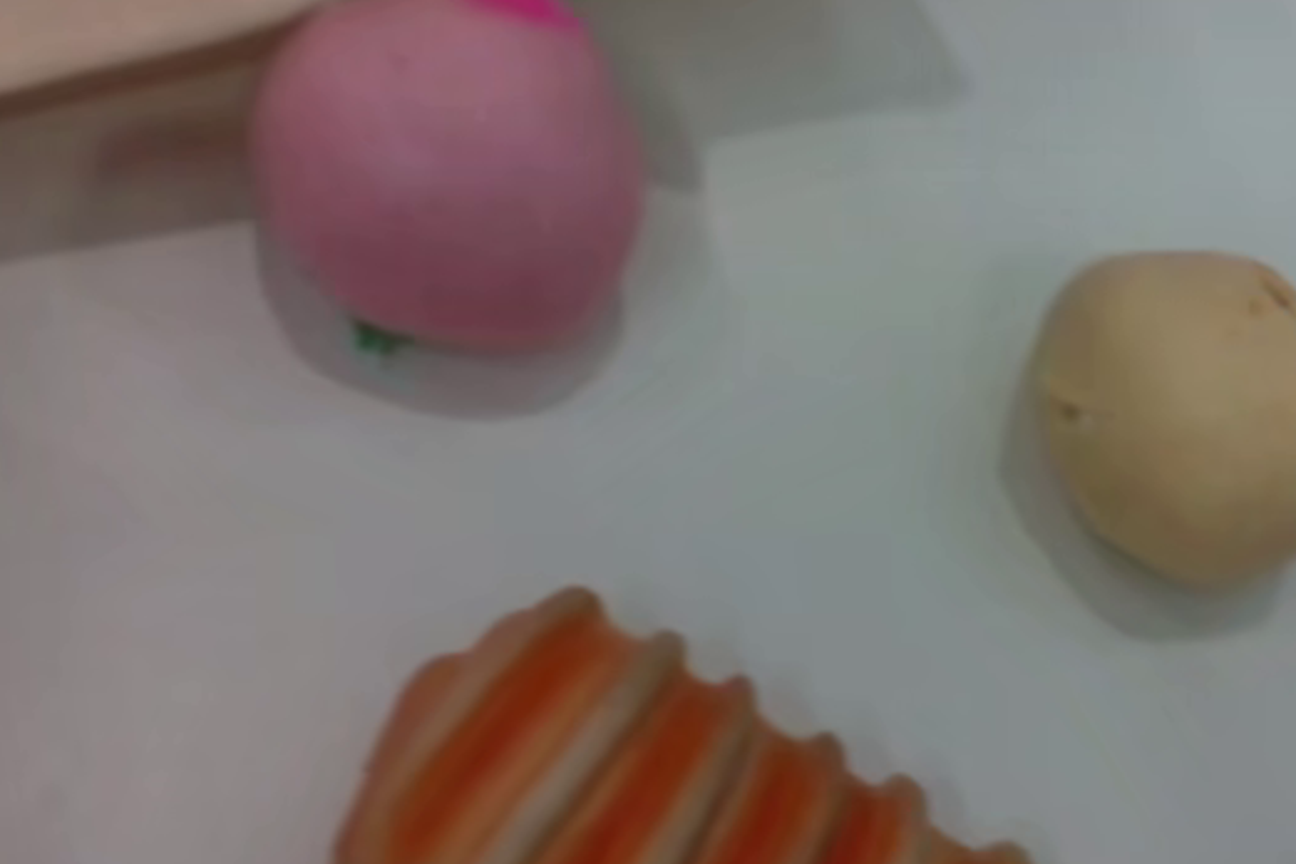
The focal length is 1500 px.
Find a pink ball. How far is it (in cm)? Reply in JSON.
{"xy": [443, 130], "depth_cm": 22.0}
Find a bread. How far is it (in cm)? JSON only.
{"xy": [559, 783], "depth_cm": 18.7}
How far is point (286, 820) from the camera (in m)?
0.219
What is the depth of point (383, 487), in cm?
24.6
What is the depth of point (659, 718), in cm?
19.7
